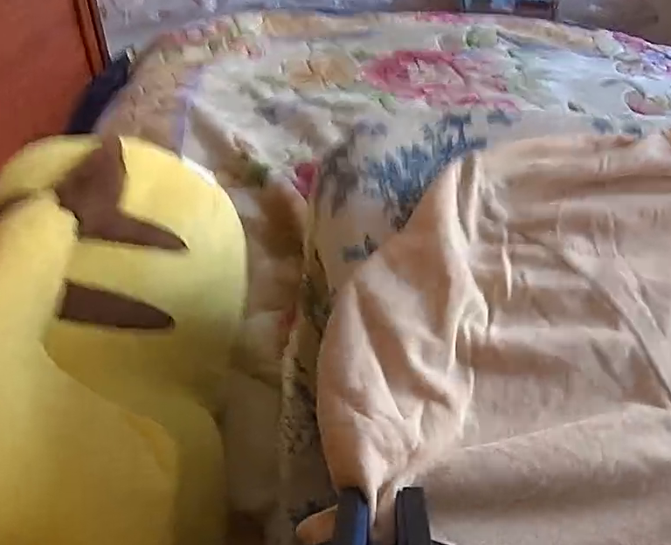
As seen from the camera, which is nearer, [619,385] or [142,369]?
[619,385]

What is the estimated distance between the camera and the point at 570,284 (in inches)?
6.53

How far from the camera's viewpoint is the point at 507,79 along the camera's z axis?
94.2cm

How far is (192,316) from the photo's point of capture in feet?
1.198

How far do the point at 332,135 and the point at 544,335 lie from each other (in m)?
0.658

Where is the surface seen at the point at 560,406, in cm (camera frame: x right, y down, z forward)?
(6.2, 3.6, 13.6)

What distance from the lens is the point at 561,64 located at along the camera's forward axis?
3.333 feet

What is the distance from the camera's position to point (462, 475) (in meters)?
0.122

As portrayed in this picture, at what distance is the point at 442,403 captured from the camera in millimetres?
136

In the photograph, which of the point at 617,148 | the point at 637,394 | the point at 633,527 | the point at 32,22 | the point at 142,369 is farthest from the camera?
the point at 32,22

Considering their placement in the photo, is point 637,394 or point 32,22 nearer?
point 637,394

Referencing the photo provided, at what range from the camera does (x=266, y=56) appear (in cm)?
101.6

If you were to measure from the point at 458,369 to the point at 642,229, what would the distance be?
0.103m

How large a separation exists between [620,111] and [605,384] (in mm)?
927

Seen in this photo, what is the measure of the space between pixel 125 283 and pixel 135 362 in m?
0.052

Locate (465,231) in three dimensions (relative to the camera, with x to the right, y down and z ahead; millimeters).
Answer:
(44, -15, 182)

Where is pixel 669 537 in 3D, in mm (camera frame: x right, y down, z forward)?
(85, 64, 106)

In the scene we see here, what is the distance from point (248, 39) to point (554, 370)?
1092 mm

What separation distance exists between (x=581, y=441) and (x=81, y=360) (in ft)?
0.825

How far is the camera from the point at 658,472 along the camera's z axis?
0.386ft

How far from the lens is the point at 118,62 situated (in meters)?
1.020

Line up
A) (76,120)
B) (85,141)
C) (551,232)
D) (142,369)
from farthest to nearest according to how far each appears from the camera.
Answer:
1. (76,120)
2. (85,141)
3. (142,369)
4. (551,232)

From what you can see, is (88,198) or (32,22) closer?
(88,198)
